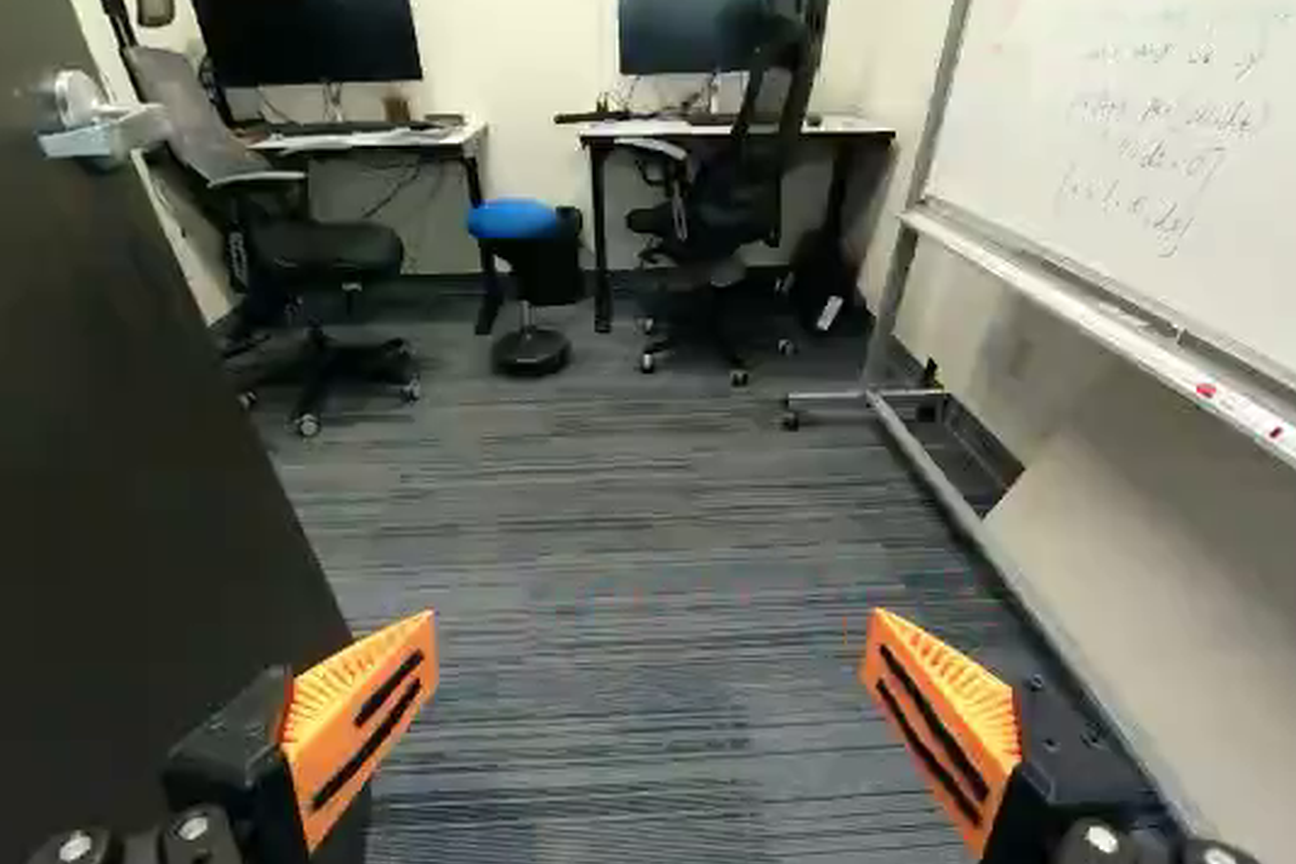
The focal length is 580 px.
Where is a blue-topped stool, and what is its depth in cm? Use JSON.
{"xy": [530, 234], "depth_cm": 197.5}
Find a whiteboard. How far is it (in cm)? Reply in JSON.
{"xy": [1166, 117], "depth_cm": 84.6}
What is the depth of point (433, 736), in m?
1.110
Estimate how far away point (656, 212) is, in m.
2.126
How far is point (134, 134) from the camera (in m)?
0.505
